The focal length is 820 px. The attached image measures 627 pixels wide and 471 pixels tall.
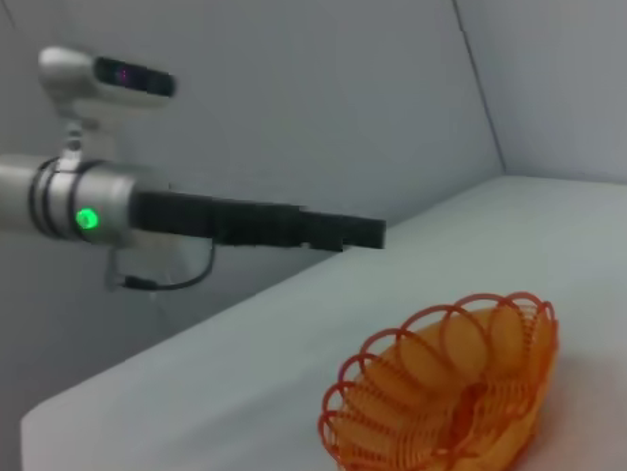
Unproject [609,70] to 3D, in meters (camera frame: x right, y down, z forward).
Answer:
(0.261, -0.146, 0.727)

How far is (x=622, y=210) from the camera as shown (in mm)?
714

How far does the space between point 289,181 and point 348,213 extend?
0.082m

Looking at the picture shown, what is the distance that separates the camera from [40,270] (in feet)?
3.705

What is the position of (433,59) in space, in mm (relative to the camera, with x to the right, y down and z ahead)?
(136, -199, 939)

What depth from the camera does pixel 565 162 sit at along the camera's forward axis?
0.866 meters

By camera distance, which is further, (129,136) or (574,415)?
(129,136)

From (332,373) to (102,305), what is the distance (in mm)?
615

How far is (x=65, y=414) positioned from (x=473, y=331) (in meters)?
0.444

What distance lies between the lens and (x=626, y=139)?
752 mm

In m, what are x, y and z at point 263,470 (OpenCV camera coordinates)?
(-0.032, 0.152, 0.528)

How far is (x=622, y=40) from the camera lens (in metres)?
0.695

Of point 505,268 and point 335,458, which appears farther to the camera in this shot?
point 505,268

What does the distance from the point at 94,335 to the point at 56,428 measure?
0.419 metres

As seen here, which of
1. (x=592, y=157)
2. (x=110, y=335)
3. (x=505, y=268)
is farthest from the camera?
(x=110, y=335)

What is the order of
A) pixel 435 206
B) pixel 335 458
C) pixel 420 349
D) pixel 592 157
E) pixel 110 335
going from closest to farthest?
pixel 335 458 < pixel 420 349 < pixel 592 157 < pixel 435 206 < pixel 110 335

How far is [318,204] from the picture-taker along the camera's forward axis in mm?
948

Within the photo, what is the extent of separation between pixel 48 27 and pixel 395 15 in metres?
0.374

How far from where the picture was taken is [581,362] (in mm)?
496

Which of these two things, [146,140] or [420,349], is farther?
[146,140]

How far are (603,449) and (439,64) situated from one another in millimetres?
615

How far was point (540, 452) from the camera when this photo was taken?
42.6 cm

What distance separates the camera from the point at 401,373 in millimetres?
506
